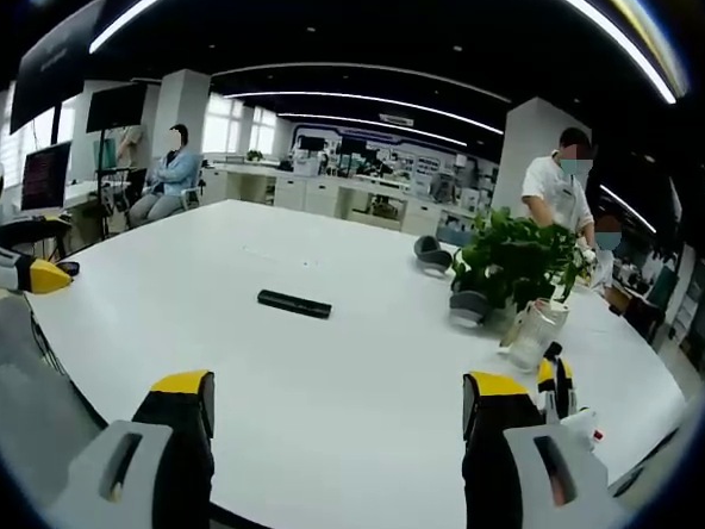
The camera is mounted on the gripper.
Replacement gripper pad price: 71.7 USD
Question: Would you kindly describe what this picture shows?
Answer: A wide-angle view of an office or lab shows a large table with a dark elongated object and a leafy plant on it, gripper jaws in the foreground, and several people in the background.

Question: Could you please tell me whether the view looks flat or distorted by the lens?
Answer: The view is noticeably distorted, with curved lines typical of a wide-angle or fisheye lens.

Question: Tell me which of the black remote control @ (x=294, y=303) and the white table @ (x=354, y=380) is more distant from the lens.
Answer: the black remote control

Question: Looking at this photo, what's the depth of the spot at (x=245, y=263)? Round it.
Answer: roughly 62 centimetres

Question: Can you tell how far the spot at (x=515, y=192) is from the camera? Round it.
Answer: roughly 211 centimetres

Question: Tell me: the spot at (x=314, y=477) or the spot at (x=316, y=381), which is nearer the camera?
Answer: the spot at (x=314, y=477)

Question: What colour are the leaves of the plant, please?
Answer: Green

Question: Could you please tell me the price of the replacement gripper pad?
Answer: 71.7 USD

